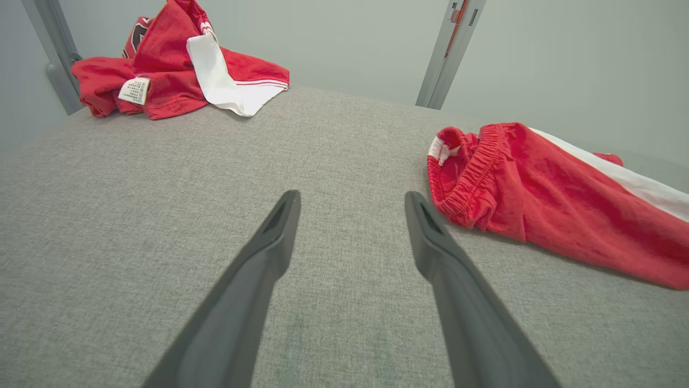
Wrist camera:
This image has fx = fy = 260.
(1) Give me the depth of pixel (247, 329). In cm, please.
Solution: 6.1 cm
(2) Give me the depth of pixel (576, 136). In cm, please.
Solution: 75.2 cm
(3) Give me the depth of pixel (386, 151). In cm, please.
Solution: 28.8 cm
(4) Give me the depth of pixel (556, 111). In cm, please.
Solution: 71.4 cm
